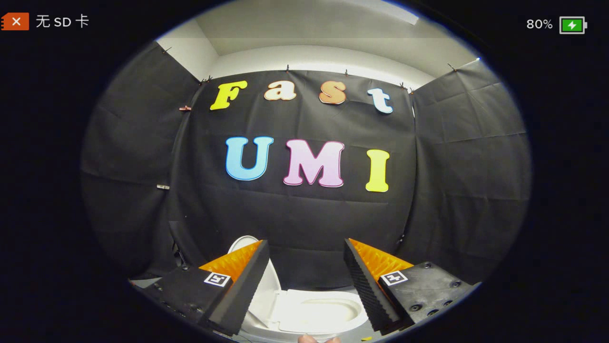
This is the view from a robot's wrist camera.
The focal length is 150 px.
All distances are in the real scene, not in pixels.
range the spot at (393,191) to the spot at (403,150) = 35.4 centimetres
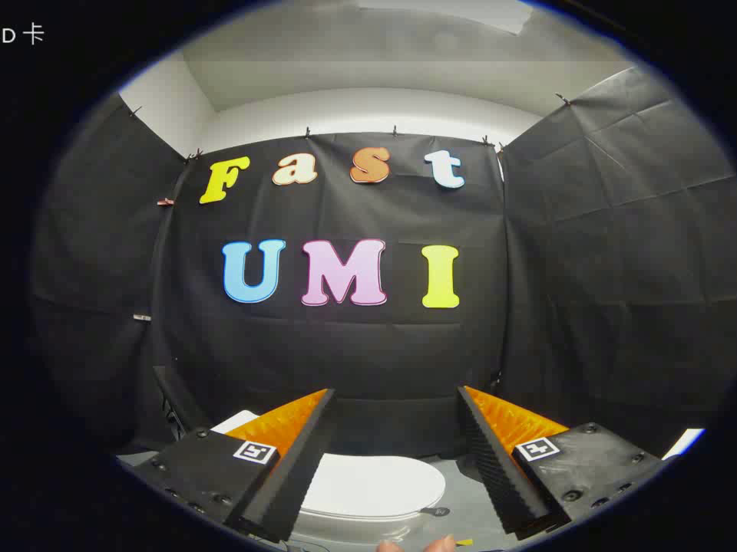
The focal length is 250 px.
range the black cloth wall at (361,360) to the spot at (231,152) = 159.2 centimetres
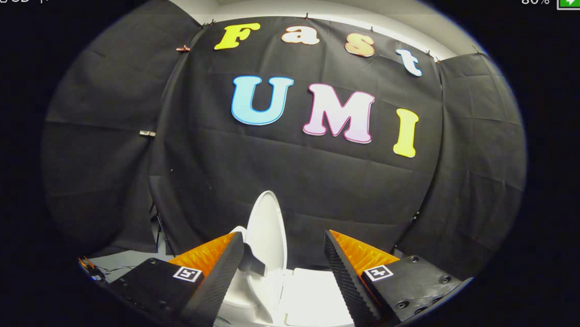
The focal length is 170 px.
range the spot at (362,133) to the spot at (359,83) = 35.7 centimetres
